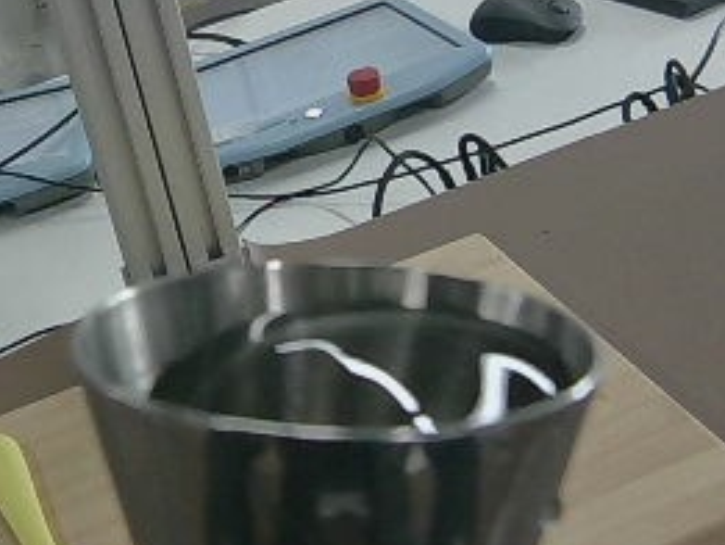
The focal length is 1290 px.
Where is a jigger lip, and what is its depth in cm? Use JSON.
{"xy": [118, 362], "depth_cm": 26.4}
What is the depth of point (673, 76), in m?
0.89
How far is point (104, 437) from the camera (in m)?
0.25
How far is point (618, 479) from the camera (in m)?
0.50
